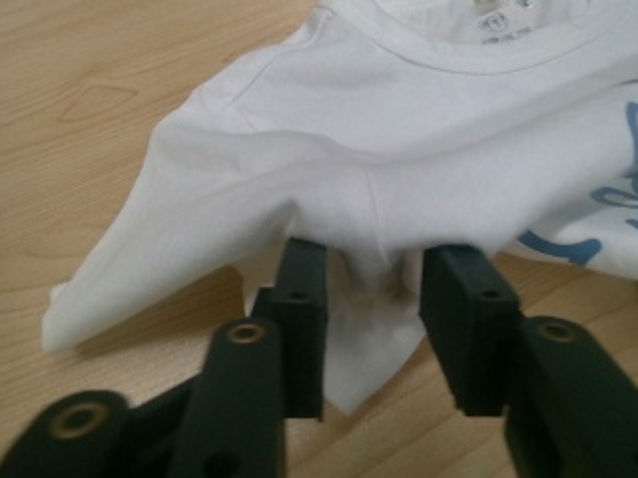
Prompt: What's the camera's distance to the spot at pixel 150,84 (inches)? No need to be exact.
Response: About 7in

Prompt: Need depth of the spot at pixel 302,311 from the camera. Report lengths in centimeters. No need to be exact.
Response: About 7cm

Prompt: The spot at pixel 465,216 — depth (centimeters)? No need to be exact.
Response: About 9cm

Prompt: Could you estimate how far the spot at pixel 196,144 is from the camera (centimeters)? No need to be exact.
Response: About 13cm

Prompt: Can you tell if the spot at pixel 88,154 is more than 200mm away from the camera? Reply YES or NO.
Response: NO

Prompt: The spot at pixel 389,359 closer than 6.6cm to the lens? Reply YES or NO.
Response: NO

